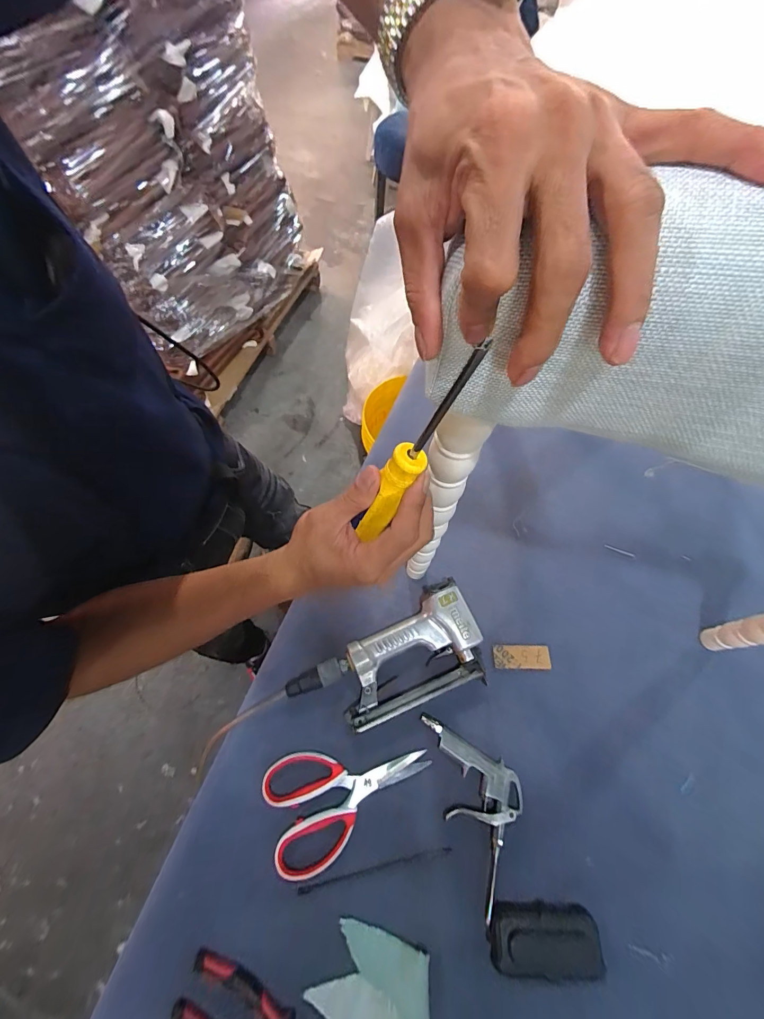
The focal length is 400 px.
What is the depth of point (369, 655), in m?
0.484
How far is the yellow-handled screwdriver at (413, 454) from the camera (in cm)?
26.6
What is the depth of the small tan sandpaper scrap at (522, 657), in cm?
53.3
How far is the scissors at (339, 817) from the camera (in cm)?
45.2
